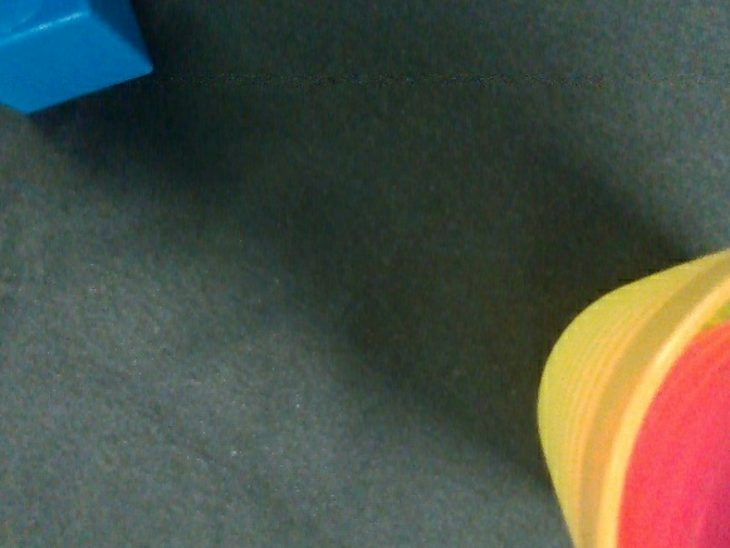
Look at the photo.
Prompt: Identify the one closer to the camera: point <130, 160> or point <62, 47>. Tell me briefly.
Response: Point <62, 47>, I think.

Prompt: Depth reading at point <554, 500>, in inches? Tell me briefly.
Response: It's roughly 6.6 in from the lens.

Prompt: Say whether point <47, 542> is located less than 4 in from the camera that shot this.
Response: no

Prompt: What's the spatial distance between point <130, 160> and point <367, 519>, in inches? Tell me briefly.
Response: About 3.7 in.

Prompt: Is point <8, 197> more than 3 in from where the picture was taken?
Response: yes

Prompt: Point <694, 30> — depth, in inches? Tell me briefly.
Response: The camera is 6.6 in from point <694, 30>.

